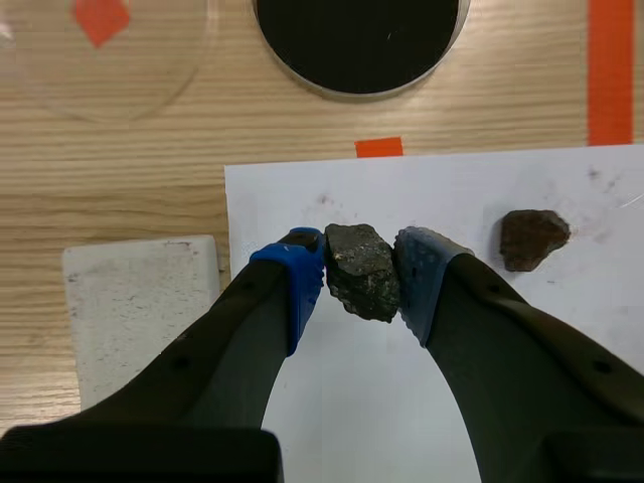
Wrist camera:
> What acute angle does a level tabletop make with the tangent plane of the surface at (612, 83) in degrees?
0 degrees.
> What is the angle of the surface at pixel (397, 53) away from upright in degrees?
77 degrees.
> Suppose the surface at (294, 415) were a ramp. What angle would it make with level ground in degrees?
1 degree.
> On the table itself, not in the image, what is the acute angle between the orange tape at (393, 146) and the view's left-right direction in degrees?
4 degrees.
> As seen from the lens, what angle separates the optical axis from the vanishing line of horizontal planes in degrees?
87 degrees.
